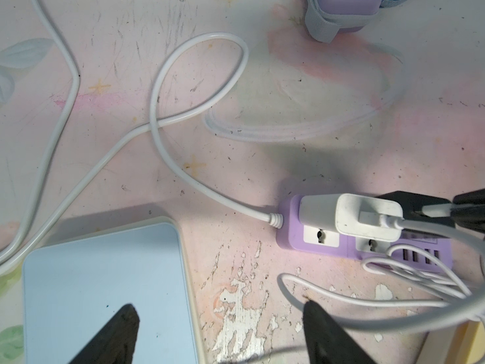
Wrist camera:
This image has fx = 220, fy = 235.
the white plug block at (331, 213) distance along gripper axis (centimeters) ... 6.2
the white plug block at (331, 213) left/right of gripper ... right
